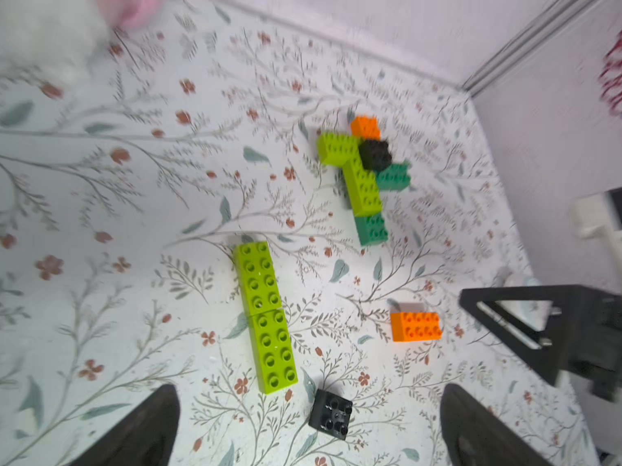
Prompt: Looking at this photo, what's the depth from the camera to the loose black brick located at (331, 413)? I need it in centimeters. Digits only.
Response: 26.1

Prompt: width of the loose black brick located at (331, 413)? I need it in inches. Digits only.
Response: 1.5

